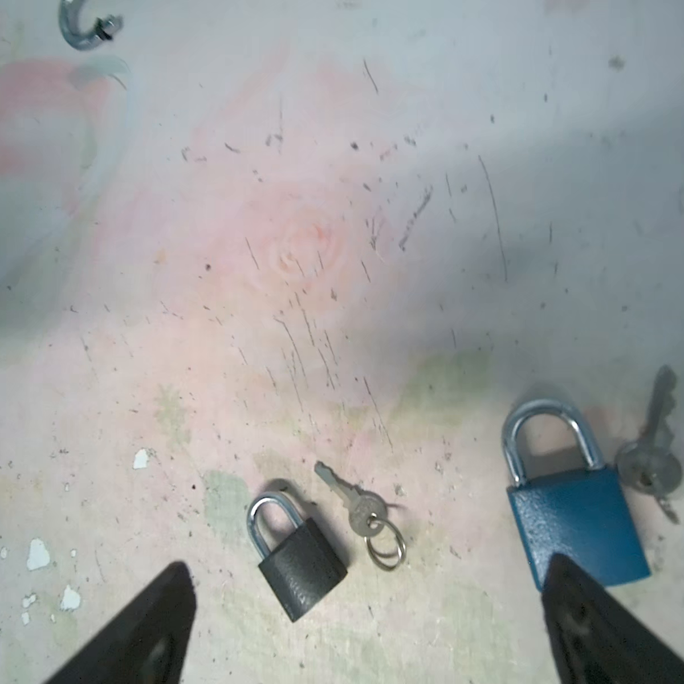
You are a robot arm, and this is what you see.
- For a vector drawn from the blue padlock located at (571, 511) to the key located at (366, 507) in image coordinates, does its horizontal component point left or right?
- left
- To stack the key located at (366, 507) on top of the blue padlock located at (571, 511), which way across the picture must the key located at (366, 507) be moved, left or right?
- right
